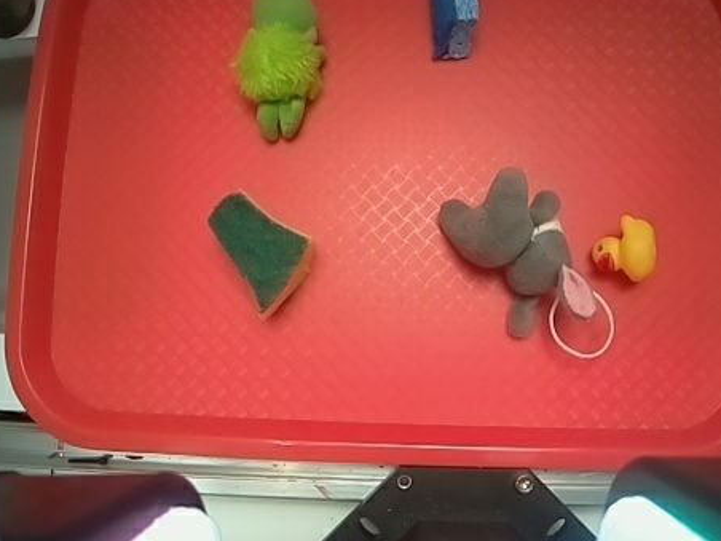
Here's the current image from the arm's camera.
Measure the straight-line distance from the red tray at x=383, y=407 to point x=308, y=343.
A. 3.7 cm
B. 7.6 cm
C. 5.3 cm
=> C.
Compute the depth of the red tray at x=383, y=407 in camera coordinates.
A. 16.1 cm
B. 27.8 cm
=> B.
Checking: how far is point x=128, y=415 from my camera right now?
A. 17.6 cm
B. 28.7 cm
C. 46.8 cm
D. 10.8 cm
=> B.
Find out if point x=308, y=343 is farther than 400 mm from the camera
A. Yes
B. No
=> B.
